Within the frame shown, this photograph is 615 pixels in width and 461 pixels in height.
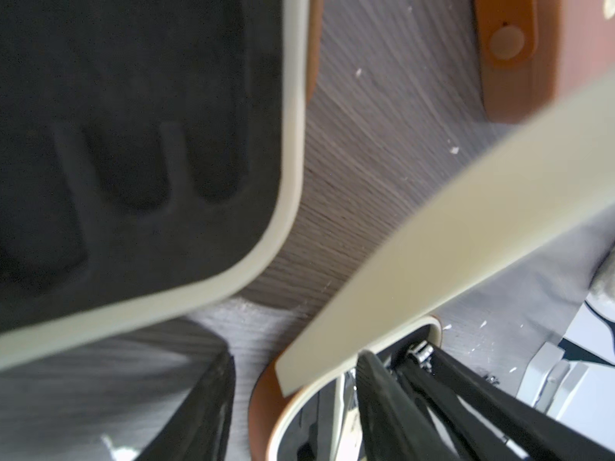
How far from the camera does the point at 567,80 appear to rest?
0.106m

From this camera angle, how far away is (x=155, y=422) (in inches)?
3.39

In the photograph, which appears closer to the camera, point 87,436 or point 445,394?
point 87,436

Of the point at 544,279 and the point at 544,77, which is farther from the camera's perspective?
the point at 544,279

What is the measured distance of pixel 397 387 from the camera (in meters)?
0.078

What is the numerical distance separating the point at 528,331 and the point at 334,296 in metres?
0.404

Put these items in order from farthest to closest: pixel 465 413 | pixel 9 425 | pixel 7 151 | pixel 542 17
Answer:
pixel 465 413, pixel 542 17, pixel 9 425, pixel 7 151

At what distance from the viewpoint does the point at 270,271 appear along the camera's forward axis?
92 millimetres

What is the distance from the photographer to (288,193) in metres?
0.066

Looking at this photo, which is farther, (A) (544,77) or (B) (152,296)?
(A) (544,77)

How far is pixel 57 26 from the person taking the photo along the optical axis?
0.040 metres

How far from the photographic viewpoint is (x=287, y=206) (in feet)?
0.219

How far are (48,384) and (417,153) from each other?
144 millimetres

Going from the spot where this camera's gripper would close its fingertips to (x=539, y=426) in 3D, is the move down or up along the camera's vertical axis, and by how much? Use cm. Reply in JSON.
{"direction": "down", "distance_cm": 2.6}

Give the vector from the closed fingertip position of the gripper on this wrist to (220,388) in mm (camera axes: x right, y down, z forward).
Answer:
(-20, -3, -19)

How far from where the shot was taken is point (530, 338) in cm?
40.0

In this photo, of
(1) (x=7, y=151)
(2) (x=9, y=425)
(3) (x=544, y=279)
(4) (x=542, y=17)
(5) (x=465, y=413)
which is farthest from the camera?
(3) (x=544, y=279)

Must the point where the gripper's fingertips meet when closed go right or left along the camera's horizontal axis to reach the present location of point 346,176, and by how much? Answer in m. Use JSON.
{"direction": "right", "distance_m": 0.021}

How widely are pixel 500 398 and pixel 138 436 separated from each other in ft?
0.478

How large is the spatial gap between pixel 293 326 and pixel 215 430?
43 mm

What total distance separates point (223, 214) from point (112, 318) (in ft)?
0.101

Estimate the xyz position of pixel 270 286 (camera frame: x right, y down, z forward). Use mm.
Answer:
(-14, 19, 94)

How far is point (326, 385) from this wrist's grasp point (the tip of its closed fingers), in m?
0.025

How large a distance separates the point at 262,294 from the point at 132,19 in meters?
0.078

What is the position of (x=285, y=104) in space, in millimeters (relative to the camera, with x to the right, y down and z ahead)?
(-5, -28, 60)

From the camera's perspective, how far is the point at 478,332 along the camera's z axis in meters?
0.252

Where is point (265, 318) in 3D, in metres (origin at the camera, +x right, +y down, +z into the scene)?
(-0.016, 0.031, 0.098)
